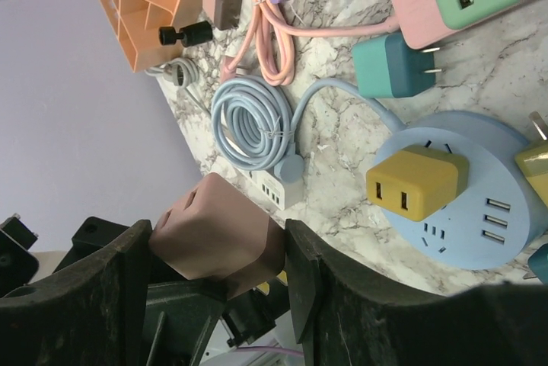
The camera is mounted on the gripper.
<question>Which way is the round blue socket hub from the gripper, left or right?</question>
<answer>right</answer>
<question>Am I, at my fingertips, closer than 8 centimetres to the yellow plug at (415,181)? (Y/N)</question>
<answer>N</answer>
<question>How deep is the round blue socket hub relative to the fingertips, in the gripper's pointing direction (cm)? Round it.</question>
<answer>3</answer>
